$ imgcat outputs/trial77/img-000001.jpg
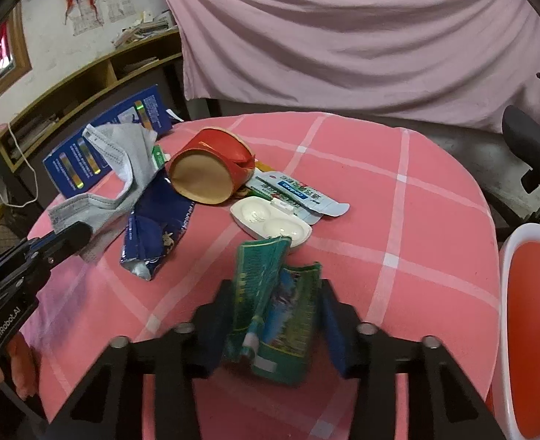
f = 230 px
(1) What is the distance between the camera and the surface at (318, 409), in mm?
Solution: Around 74 mm.
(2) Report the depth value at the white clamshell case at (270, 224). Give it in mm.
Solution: It's 136 mm away.
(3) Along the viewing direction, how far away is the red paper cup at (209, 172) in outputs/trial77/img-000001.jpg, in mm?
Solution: Maybe 143 mm.
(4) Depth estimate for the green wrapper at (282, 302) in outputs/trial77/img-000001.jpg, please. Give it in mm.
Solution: The depth is 101 mm.
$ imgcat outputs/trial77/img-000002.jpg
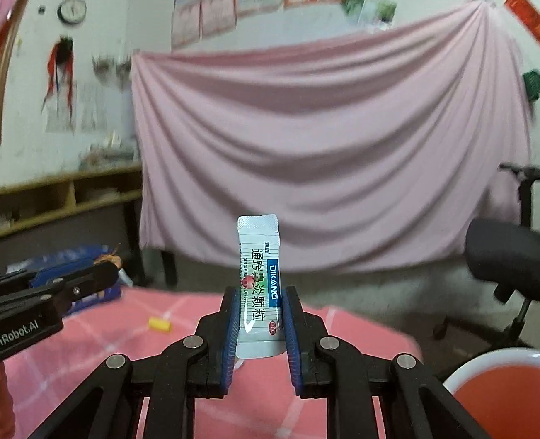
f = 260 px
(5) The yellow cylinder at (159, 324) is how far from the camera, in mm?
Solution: Somewhere near 281 mm.
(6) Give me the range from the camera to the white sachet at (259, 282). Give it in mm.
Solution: The white sachet at (259, 282) sits about 124 mm away.
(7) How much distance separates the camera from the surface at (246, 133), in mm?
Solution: Maybe 1007 mm.
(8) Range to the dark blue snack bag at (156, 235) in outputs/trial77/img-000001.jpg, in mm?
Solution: Roughly 120 mm from the viewpoint.
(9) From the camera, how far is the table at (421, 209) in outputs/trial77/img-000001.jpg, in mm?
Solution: Roughly 152 mm.
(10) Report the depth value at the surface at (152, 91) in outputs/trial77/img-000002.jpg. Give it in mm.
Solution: Somewhere near 1071 mm.
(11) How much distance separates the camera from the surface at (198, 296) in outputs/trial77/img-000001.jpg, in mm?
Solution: Maybe 115 mm.
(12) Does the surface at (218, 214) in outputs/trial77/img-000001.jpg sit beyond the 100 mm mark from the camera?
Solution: Yes.
